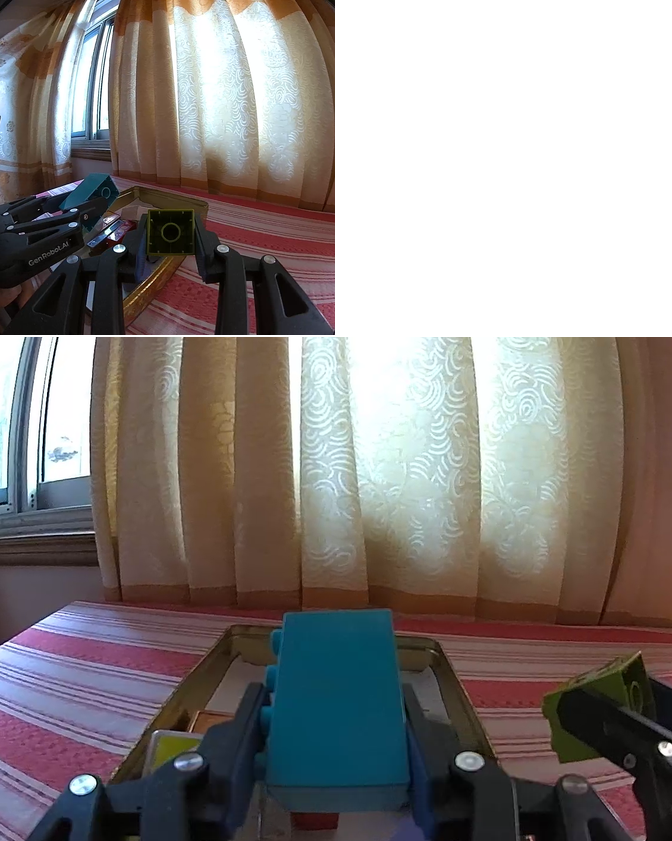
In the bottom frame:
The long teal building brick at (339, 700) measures 4.1 centimeters across.
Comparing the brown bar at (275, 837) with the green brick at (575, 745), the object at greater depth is the brown bar.
